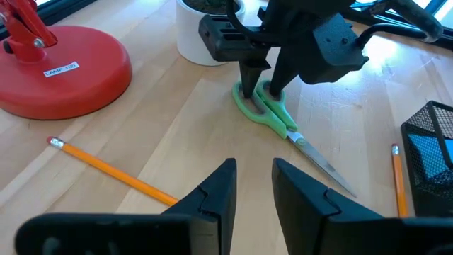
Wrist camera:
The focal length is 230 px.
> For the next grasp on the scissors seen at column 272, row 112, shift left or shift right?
Right.
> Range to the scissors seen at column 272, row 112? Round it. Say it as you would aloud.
Twenty-nine centimetres.
